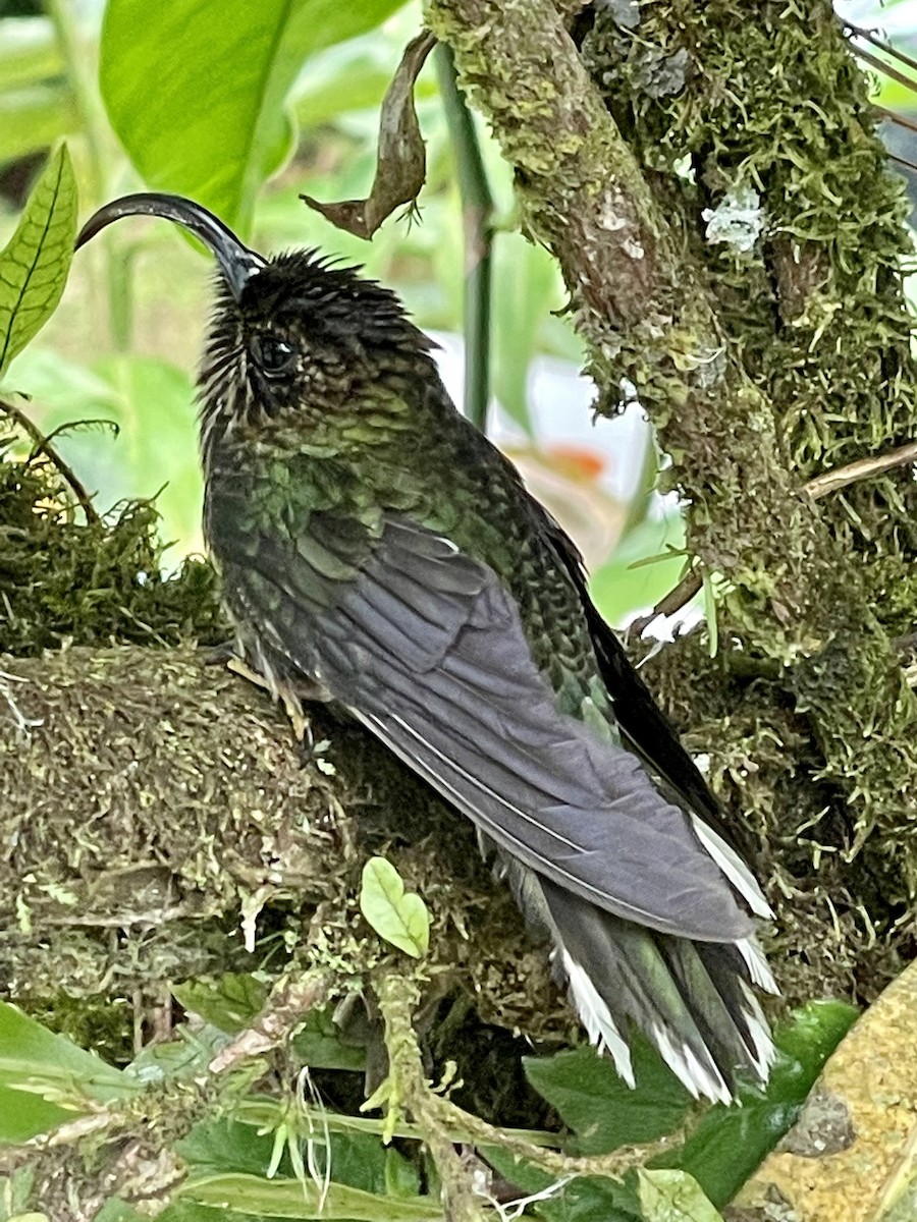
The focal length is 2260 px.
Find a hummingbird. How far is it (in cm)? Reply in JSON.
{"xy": [463, 644], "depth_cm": 23.7}
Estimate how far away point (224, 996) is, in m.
0.229
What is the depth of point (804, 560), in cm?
23.9
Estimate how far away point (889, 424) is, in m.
0.246
